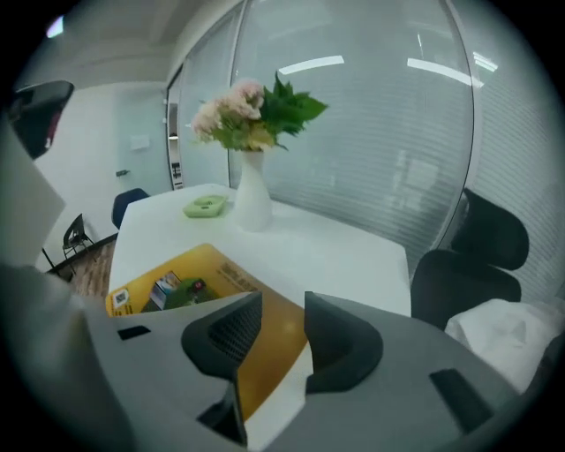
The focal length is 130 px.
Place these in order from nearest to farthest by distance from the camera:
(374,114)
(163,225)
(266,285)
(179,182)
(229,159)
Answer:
(266,285), (374,114), (163,225), (229,159), (179,182)

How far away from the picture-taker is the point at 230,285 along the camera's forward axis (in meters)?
0.21

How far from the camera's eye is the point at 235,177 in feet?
2.52

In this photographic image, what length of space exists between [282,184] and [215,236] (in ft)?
1.23

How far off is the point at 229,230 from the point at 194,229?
0.356 feet

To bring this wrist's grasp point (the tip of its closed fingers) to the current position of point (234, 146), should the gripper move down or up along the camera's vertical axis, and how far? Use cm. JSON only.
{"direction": "up", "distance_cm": 22.2}

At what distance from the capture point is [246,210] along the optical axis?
0.34 meters

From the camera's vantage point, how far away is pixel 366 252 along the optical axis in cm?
30.7

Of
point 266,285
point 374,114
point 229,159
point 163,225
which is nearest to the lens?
point 266,285

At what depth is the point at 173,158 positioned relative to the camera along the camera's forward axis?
1725 millimetres

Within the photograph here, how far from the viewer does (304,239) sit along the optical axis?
0.35m

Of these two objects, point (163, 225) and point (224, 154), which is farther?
point (224, 154)

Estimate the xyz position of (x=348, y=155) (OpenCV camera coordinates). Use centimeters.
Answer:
(21.4, -23.4, 39.1)

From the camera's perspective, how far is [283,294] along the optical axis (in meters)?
0.20

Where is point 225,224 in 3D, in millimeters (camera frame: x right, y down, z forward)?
(-181, -3, 393)

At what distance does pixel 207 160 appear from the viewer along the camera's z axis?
88.7 cm

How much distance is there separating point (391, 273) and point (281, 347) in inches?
10.72

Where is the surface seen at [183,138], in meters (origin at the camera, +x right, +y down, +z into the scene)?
(-1.062, -0.924, 1.056)

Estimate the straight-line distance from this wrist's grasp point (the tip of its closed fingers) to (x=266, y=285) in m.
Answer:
0.12

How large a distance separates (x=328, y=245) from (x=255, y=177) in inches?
9.98

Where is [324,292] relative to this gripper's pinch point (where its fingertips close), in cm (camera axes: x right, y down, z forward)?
(7.6, 6.2, 10.4)

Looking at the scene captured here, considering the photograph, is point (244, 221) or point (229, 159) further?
point (229, 159)

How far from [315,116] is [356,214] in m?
0.34

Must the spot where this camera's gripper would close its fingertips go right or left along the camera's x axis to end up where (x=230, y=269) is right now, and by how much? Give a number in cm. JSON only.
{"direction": "left", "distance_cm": 9.4}

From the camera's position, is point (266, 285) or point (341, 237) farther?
point (341, 237)

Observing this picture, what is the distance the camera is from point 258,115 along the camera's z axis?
7.65 inches

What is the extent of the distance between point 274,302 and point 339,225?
0.34 metres
